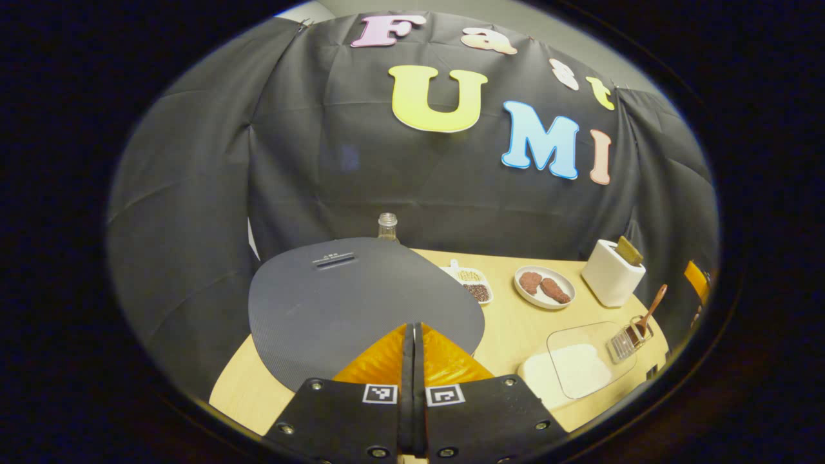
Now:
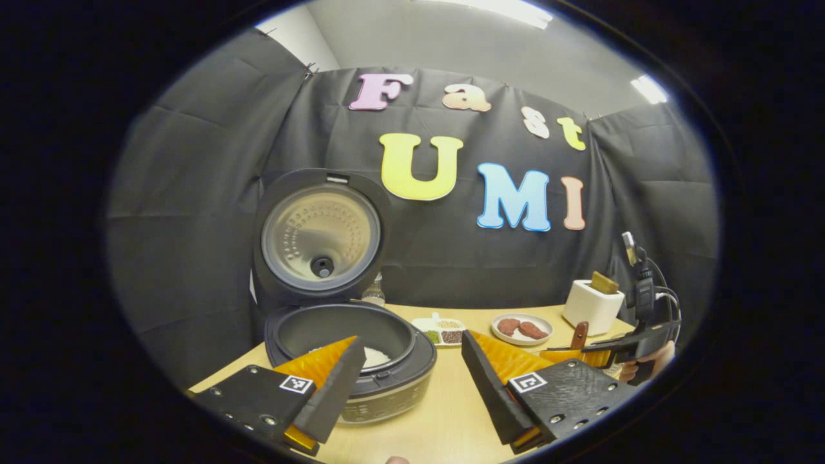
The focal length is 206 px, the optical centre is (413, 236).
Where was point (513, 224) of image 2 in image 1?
[539, 166]
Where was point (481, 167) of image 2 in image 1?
[507, 104]
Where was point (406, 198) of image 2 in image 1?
[422, 130]
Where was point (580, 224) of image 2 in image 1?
[605, 179]
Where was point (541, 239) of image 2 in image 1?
[566, 187]
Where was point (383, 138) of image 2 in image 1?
[393, 69]
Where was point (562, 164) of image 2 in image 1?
[591, 117]
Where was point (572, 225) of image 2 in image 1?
[598, 179]
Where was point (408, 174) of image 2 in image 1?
[425, 104]
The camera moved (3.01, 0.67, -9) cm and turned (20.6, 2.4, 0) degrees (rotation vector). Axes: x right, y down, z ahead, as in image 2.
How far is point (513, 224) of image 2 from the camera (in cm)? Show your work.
Match in image 1: (539, 166)
Lens distortion: too large to triangulate
Depth ~ 84.7 cm
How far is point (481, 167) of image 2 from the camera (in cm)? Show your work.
Match in image 1: (507, 104)
Lens distortion: too large to triangulate
Depth ~ 82.8 cm
